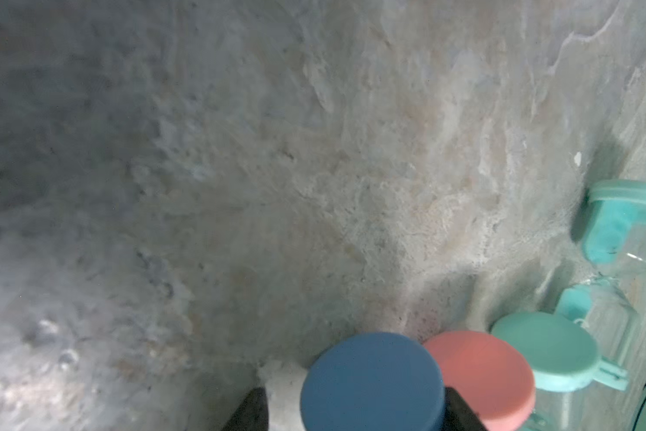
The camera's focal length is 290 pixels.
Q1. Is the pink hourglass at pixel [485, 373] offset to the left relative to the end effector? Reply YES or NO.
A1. NO

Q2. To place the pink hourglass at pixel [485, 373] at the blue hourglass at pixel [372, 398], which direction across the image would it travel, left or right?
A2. Left

